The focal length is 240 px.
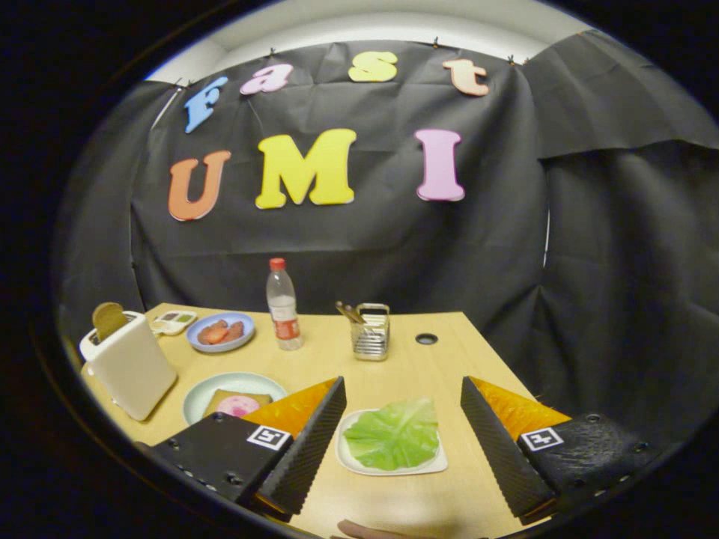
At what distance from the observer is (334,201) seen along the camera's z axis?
0.816 m

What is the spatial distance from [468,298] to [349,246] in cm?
50.6

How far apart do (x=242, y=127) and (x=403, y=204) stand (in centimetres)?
79.5

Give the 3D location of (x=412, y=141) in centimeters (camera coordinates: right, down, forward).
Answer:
(16.1, -53.3, 73.9)

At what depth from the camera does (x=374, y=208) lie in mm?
810

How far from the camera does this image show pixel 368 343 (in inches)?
20.21

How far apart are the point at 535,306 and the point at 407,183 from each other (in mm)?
751

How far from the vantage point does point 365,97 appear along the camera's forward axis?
0.699 metres

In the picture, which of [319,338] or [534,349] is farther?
[534,349]

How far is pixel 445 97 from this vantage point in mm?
665

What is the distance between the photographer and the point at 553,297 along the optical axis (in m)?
0.679

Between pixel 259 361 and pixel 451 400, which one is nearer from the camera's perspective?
pixel 451 400

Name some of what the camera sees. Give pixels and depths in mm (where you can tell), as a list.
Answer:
- brown slice (108,319)
- wooden table (407,367): 468 mm
- small tray (173,322)
- white square tray (347,458)

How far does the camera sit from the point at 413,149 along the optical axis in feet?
2.448

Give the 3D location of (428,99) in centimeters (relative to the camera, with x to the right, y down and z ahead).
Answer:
(21.0, -76.1, 68.0)

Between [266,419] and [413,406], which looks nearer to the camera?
[266,419]

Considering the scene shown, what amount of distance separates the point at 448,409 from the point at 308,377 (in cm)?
27.5

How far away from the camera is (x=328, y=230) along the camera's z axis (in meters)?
0.835
